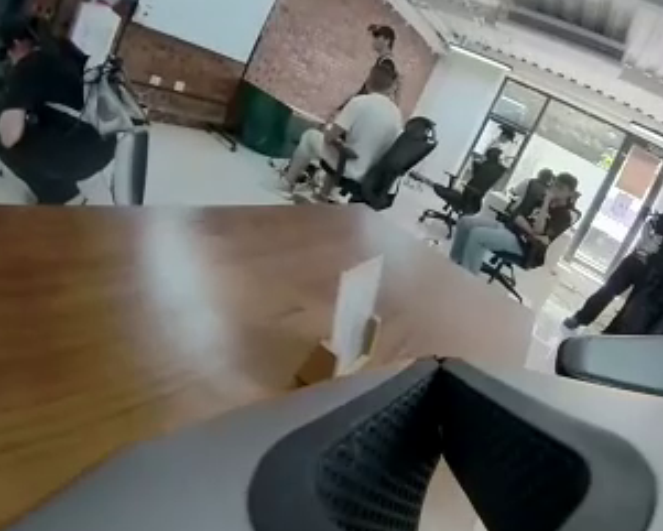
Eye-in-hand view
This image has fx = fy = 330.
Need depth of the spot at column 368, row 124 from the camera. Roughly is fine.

The estimated depth of the spot at column 368, row 124 from the camera is 220 cm.

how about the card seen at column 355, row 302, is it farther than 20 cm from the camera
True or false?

True

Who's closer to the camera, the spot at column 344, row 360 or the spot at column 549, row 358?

Of the spot at column 344, row 360 and the spot at column 549, row 358, the camera is closer to the spot at column 344, row 360.

